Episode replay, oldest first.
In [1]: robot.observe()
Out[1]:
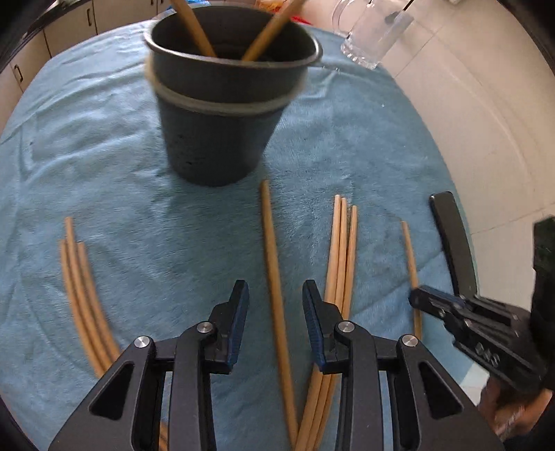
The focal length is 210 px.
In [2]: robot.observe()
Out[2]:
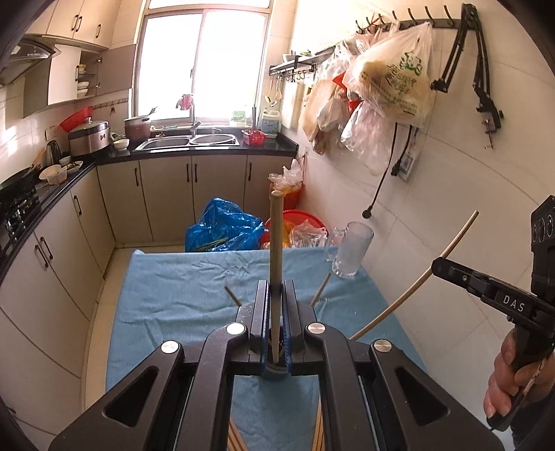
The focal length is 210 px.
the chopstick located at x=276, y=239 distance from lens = 11 centimetres
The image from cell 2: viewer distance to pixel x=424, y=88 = 36 centimetres
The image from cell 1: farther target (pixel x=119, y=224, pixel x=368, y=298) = pixel x=368, y=298
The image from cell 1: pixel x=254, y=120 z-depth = 8 centimetres
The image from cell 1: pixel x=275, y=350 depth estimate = 12 centimetres
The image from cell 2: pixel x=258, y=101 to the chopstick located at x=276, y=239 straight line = 184 centimetres
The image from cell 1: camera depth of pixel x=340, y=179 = 18 centimetres
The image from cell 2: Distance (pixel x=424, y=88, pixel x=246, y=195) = 129 centimetres
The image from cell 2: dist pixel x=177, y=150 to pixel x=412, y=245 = 133 centimetres
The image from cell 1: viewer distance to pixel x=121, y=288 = 11 centimetres
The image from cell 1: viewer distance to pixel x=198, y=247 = 13 centimetres
